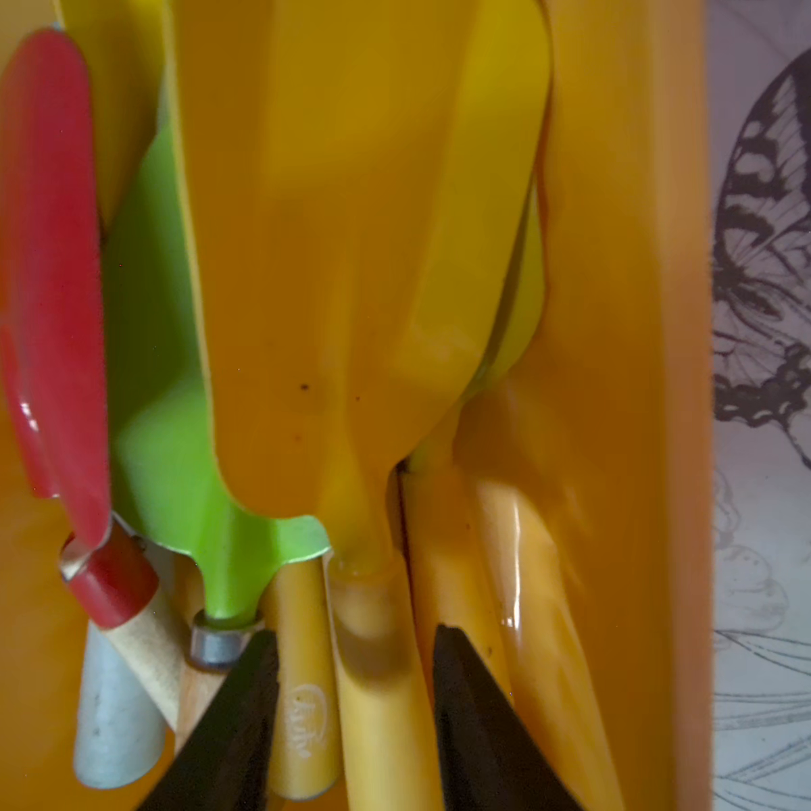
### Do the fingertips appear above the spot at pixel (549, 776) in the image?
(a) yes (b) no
(a)

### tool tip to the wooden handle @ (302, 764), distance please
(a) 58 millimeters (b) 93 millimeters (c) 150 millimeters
(a)

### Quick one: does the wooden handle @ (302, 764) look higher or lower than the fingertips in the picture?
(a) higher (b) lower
(b)

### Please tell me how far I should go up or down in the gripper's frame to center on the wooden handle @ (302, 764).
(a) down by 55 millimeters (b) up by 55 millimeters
(a)

